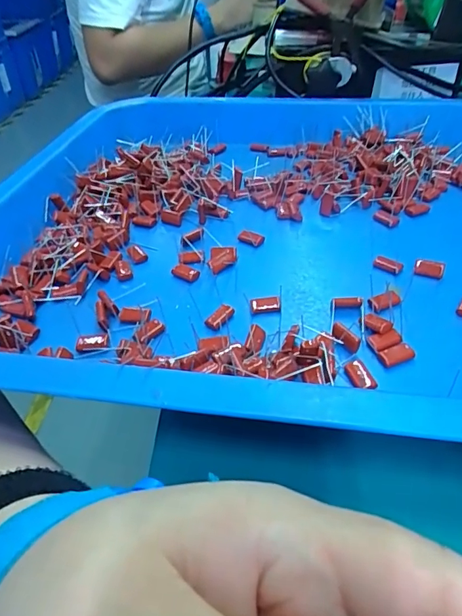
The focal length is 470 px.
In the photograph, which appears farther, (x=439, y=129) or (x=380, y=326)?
(x=439, y=129)

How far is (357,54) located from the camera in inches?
16.54

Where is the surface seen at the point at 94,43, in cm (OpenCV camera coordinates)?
(-25.0, -48.7, 85.9)

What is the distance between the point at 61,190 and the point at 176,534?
0.952 ft

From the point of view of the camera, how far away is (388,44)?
1.376 feet

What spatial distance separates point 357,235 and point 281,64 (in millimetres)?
224

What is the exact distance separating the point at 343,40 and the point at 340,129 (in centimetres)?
7.8

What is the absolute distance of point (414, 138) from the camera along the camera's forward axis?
1.245 ft

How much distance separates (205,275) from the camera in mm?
273

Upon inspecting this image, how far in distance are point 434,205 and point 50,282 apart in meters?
0.256

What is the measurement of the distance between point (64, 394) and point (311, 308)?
0.130 m

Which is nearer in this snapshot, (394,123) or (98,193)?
(98,193)

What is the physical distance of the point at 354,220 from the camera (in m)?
0.307

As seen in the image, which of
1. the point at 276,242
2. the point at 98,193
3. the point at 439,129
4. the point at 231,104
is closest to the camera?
the point at 276,242

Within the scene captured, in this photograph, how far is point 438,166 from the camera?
0.342 meters

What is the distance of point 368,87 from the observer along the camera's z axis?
0.435 metres

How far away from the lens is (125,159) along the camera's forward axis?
360 mm

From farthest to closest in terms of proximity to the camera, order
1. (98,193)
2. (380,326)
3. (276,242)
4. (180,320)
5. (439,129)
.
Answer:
(439,129) → (98,193) → (276,242) → (180,320) → (380,326)

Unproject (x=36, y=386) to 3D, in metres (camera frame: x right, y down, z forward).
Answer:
(-0.073, 0.029, 0.179)

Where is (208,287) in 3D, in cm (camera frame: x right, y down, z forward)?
(-1.3, -1.2, 26.5)

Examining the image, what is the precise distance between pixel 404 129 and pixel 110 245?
0.855 feet

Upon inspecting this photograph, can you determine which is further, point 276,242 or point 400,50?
point 400,50

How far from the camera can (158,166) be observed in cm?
36.2
